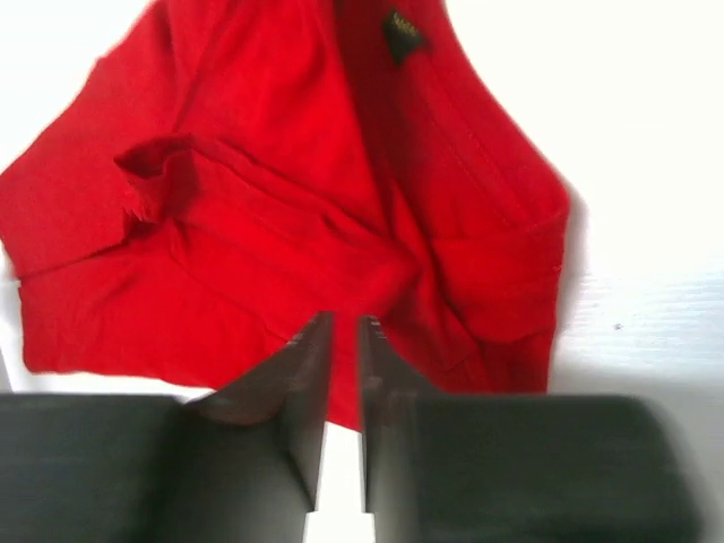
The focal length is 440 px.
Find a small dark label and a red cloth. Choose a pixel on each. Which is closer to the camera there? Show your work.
Small dark label: pixel (403, 36), depth ≈ 15.3 cm
Red cloth: pixel (247, 174), depth ≈ 20.3 cm
Comparison: 15.3 < 20.3
Closer: small dark label
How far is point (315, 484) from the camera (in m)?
0.112
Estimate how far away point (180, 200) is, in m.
0.243
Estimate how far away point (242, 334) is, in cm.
25.5
